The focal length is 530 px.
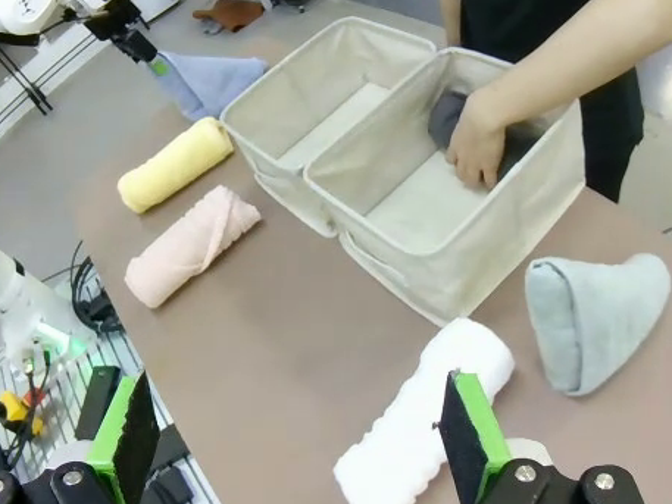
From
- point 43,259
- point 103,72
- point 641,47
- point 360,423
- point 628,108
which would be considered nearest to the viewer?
point 641,47

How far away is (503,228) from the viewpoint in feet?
1.817

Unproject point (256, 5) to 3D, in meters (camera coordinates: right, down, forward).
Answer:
(-0.503, -1.640, 3.260)

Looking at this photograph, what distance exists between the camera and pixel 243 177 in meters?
0.890

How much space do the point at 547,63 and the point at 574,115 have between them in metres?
0.067

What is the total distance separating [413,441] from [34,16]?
81.6 cm

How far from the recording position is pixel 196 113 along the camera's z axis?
996 mm

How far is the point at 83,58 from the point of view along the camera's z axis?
376.5 centimetres

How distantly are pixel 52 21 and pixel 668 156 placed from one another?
1.844m

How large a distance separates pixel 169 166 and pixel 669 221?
4.859ft

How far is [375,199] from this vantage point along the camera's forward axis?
732 mm

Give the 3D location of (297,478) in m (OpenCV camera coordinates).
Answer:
(-0.039, 0.255, 0.564)

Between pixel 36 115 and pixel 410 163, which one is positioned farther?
pixel 36 115

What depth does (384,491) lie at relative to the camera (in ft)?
1.491

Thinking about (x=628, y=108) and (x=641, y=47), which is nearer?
(x=641, y=47)

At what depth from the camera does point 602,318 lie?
0.419 m

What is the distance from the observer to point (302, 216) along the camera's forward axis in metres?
0.772

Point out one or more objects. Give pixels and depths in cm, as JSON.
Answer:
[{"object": "brown tabletop", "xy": [287, 362], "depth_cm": 65.5}]
